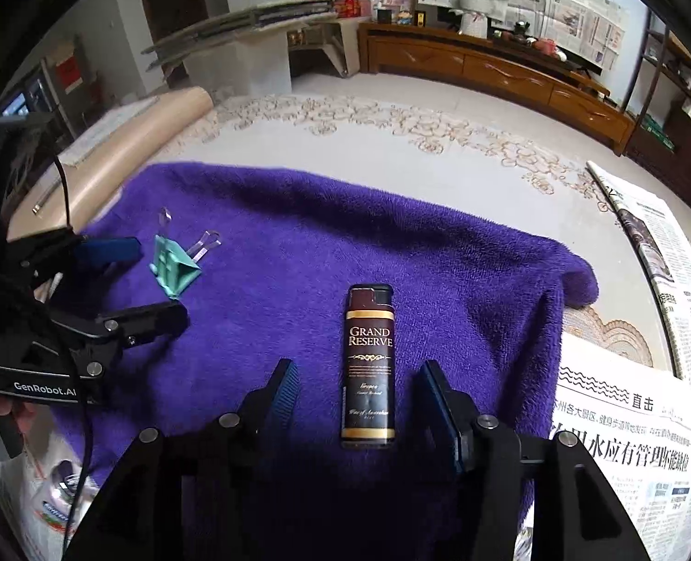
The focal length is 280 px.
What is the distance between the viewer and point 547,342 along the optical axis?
0.322 feet

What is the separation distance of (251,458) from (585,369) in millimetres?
176

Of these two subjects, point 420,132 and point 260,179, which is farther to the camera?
point 420,132

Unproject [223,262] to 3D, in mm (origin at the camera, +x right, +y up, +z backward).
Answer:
(-79, 12, -172)

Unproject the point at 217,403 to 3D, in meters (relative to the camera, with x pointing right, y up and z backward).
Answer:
(-0.066, -0.061, -0.124)

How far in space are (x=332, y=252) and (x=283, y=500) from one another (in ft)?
0.448

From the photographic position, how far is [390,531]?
8.6 cm

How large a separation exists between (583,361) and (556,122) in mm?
1851

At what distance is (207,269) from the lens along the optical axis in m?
0.170

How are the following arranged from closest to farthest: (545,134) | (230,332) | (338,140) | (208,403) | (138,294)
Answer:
1. (208,403)
2. (230,332)
3. (138,294)
4. (338,140)
5. (545,134)

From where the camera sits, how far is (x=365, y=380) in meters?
0.117

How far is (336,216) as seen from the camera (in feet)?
0.542

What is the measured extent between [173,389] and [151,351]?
31 mm

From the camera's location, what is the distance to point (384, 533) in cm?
8.6

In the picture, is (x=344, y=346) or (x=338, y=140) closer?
(x=344, y=346)

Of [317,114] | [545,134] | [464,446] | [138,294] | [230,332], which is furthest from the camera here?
[545,134]

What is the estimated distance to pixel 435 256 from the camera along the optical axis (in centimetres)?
15.1

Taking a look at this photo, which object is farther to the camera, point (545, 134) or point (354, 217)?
point (545, 134)

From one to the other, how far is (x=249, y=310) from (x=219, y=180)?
103 mm

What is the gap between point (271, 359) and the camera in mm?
135

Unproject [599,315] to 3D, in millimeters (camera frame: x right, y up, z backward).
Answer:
(172, -22, -135)

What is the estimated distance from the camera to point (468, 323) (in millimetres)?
137

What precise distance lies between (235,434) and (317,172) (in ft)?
0.684
